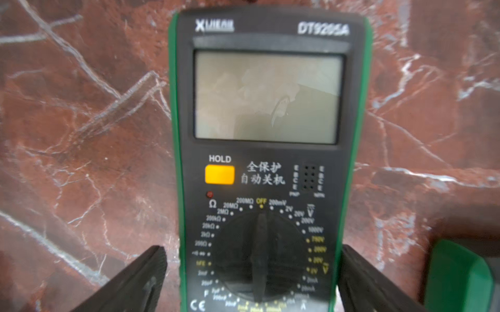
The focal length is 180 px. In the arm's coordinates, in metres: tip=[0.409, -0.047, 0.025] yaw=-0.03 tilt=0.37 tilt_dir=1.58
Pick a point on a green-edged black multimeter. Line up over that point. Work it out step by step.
Green-edged black multimeter: at (268, 97)
Where the gripper would land: (248, 253)
Gap right in the image ≈ 0.009 m
Gap up in the image ≈ 0.074 m
Image right, in the arm's axes = (cos(yaw), sin(yaw)) = (cos(-0.03), sin(-0.03)) = (1.000, -0.030)
Image up, in the arm's axes = (-sin(yaw), cos(yaw)) = (0.030, 1.000)
Move = gap right * image right + gap up * image up = 0.009 * (1.000, -0.030) + 0.074 * (0.030, 1.000) = (0.011, 0.074) m
Goal = tip + move = (0.409, -0.047) + (0.011, 0.074) = (0.420, 0.027) m
Distance to move = sqrt(0.011^2 + 0.074^2) = 0.075 m
Lined up to begin with (within 0.02 m)? 0.075 >= 0.02, so no
